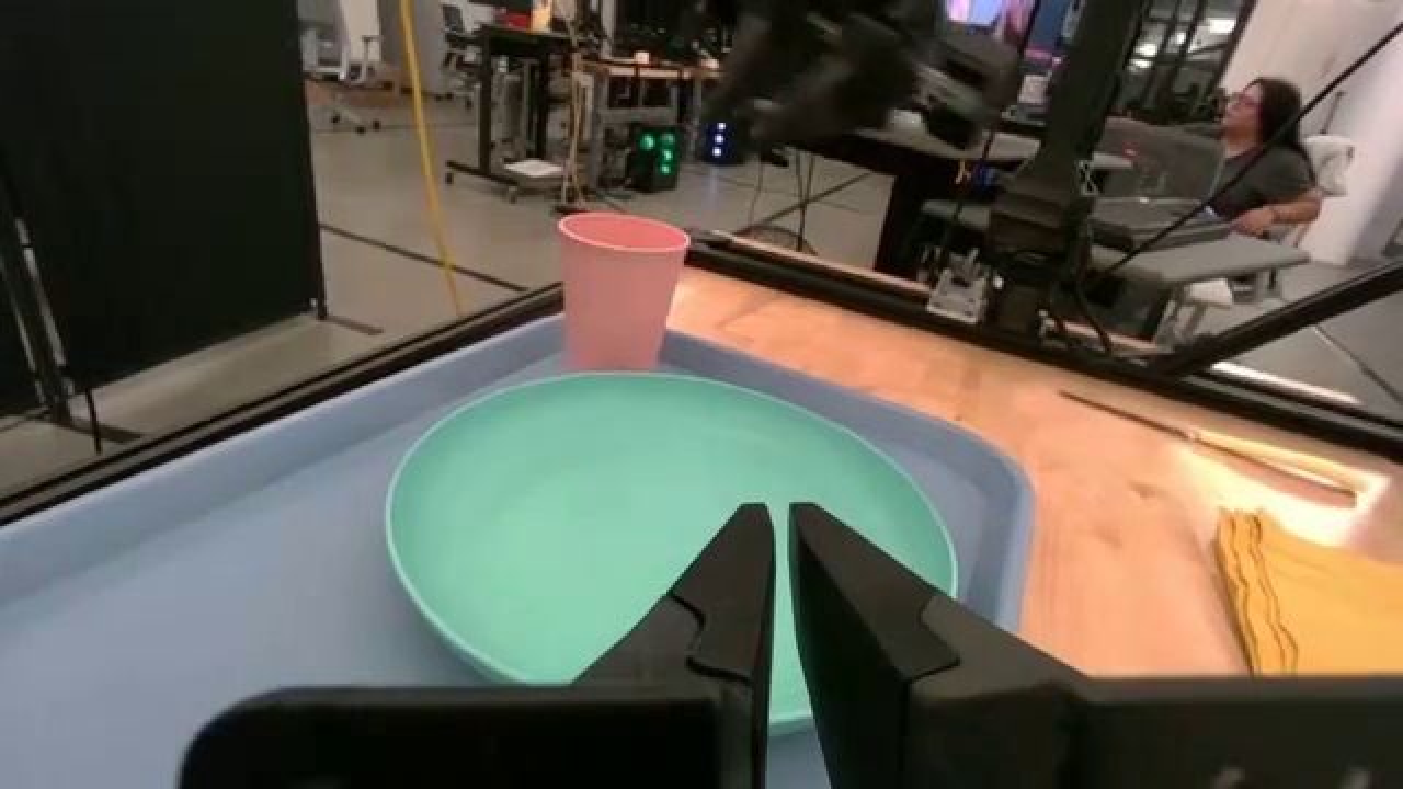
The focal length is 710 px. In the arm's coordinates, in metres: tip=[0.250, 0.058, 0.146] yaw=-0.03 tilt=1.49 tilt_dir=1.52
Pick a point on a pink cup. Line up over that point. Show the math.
Pink cup: at (621, 286)
Where the gripper would land: below the picture
Offset right in the picture: about -0.054 m
Offset up in the picture: about 0.350 m
Picture right, in the arm's axes = (cos(yaw), sin(yaw)) = (cos(-0.03), sin(-0.03)) = (1.000, -0.030)
Picture up, in the arm's axes = (-sin(yaw), cos(yaw)) = (0.030, 1.000)
Move = offset right * picture right + offset up * picture up = -0.054 * (1.000, -0.030) + 0.350 * (0.030, 1.000) = (-0.043, 0.352) m
Target = tip + move = (0.250, 0.058) + (-0.043, 0.352) = (0.207, 0.410) m
Length of the move = sqrt((-0.043)^2 + 0.352^2) = 0.355 m
Already lined up (within 0.02 m)? 0.355 >= 0.02, so no
